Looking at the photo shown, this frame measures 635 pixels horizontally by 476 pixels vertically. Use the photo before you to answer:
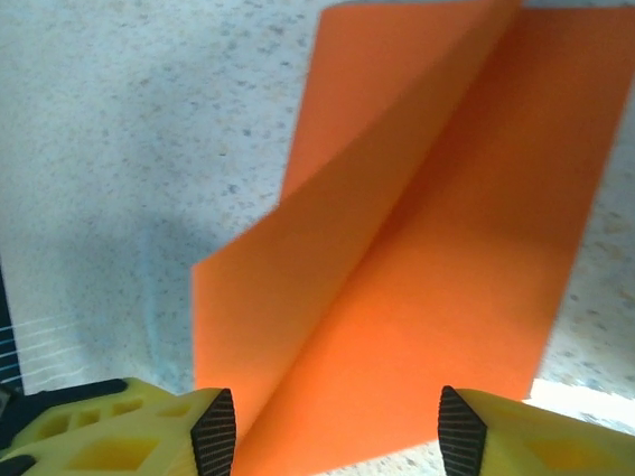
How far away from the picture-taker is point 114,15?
248 mm

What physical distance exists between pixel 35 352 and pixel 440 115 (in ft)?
1.849

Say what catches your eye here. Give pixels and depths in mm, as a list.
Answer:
- sheet (441, 232): 124 mm

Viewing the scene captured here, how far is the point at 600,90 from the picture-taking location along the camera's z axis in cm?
9.3

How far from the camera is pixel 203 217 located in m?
0.214

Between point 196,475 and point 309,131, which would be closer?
point 196,475

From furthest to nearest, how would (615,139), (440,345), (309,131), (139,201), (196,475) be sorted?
(139,201), (309,131), (440,345), (615,139), (196,475)

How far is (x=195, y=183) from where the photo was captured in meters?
0.214

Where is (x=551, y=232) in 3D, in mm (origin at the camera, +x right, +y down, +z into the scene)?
(57, -1, 104)

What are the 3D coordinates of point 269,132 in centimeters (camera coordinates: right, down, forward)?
(-1.9, -4.1, 17.1)

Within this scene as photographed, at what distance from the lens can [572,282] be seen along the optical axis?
0.336 ft

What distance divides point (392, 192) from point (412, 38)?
0.141 feet

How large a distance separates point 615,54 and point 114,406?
169mm

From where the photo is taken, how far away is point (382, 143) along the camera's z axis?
0.129 m

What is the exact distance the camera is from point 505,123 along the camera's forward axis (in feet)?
0.354

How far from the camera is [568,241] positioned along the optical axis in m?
0.102

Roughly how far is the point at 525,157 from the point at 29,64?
1.334 ft

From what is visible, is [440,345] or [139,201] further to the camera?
[139,201]
